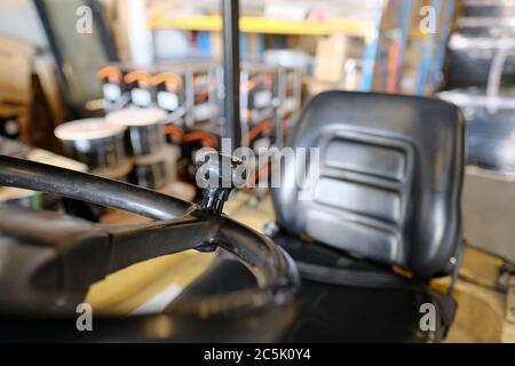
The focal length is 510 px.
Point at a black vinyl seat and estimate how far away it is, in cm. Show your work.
Pixel: (373, 215)
Edges: (362, 339), (382, 94)
Apparent size = sqrt((382 - 362)**2 + (339 - 94)**2) = 246 px
Actual size ~ 56.6 cm
Distance from the camera = focal length * actual size / apparent size = 510 * 56.6 / 246 = 117.3 cm
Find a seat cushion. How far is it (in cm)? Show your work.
Pixel: (361, 303)
Edges: (301, 287), (448, 324)
Apparent size = sqrt((448 - 301)**2 + (324 - 287)**2) = 152 px
Actual size ~ 32.0 cm
Distance from the camera = focal length * actual size / apparent size = 510 * 32.0 / 152 = 107.4 cm
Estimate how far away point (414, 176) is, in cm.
113.9
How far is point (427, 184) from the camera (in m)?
1.116
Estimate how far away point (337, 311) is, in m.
1.070
